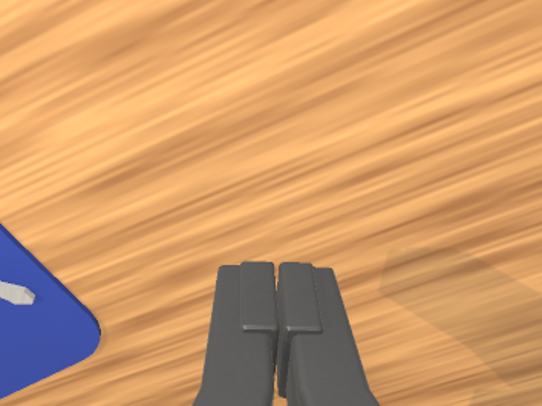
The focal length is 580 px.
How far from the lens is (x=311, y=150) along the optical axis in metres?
0.150

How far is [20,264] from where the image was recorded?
167mm

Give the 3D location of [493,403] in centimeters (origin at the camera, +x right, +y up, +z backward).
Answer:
(7.6, -6.9, -20.8)

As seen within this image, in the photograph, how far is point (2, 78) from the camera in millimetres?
137

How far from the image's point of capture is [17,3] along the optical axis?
0.127 m

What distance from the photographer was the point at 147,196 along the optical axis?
15.7 centimetres

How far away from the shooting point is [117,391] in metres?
0.202

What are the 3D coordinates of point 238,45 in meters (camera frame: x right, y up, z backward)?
(-0.008, 0.037, -0.134)

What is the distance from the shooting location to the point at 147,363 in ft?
0.637

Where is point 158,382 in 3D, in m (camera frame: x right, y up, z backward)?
(-0.039, -0.061, -0.199)

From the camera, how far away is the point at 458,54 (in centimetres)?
13.7

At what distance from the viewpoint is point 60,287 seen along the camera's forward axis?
0.566 ft
